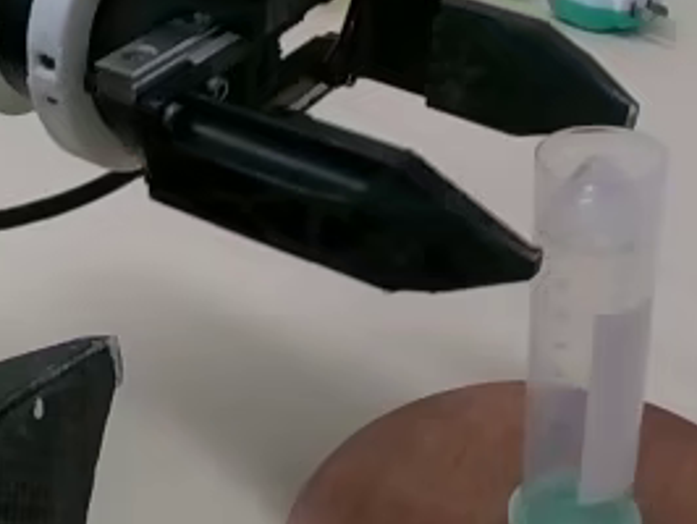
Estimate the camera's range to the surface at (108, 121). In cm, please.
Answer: Estimated at 22.1 cm.
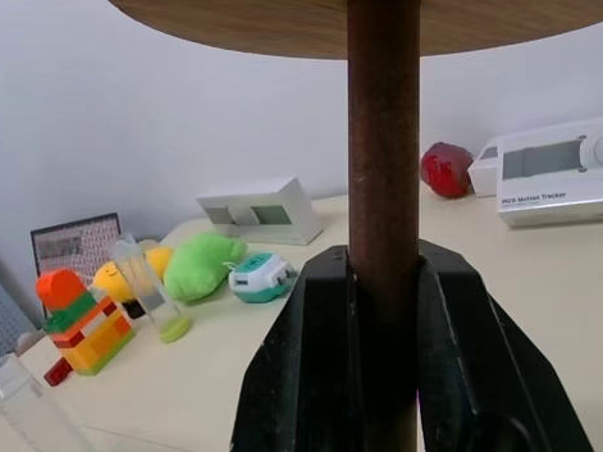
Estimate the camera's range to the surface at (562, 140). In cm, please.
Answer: Estimated at 41.5 cm.
